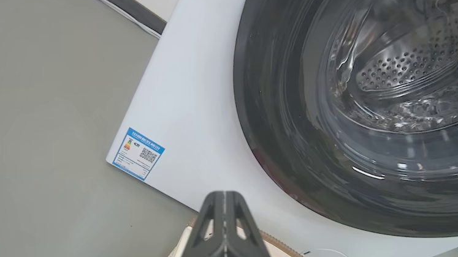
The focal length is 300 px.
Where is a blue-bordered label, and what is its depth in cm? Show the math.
Pixel: (139, 153)
Edges: (120, 145), (154, 165)
Size in pixels = sqrt((154 - 120)^2 + (165 - 145)^2) = 39 px
Real size: about 6.8 cm
Depth = focal length * real size / size in pixels = 300 * 6.8 / 39 = 52.3 cm
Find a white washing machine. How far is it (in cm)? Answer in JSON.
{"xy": [381, 89], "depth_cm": 39.9}
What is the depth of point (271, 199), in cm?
52.9
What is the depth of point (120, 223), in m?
0.535
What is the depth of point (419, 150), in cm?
43.1
